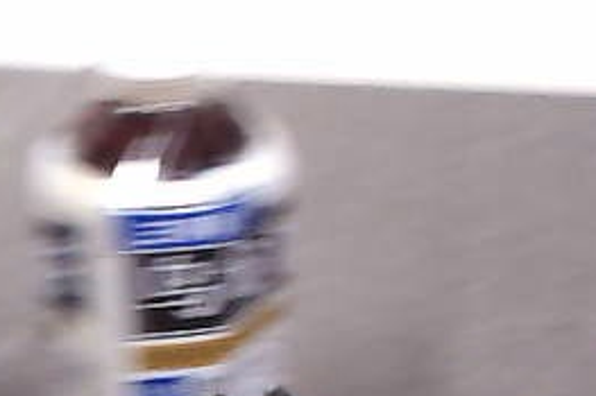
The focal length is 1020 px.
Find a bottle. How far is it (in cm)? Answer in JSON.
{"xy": [164, 191], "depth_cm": 22.8}
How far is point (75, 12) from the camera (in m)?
0.735
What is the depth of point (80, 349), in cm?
25.3
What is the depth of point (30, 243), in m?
0.537
